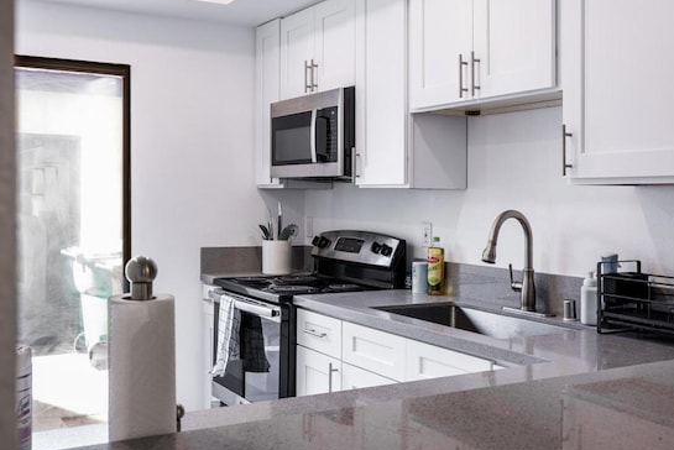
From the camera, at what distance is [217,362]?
3705 mm

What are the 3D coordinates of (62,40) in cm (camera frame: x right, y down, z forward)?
(-141, -95, 375)

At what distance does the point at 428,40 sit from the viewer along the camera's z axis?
2.88 meters

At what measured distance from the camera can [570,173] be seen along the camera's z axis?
220cm

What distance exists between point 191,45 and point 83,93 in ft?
2.11

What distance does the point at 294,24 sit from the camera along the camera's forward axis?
3.80 metres

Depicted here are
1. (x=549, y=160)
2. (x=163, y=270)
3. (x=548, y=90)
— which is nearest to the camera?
(x=548, y=90)

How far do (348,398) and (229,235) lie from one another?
2846 mm

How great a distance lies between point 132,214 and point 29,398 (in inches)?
126

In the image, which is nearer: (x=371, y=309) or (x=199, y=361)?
(x=371, y=309)

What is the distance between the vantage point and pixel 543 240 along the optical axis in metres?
2.77

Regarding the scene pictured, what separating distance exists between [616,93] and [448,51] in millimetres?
870

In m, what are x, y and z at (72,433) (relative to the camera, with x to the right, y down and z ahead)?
(-1.36, 1.07, 3.76)

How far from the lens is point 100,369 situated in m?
3.91

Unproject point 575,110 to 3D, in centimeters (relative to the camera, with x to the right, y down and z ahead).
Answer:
(71, -34, 217)

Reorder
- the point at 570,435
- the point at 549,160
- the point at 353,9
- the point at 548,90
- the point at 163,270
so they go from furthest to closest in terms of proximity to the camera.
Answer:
the point at 163,270
the point at 353,9
the point at 549,160
the point at 548,90
the point at 570,435

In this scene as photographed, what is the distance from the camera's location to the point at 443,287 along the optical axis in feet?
10.6

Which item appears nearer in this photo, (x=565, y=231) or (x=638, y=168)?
(x=638, y=168)

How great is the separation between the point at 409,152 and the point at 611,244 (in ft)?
2.98

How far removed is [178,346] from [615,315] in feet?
8.45

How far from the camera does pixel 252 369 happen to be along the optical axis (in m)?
3.38

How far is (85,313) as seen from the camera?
3867mm
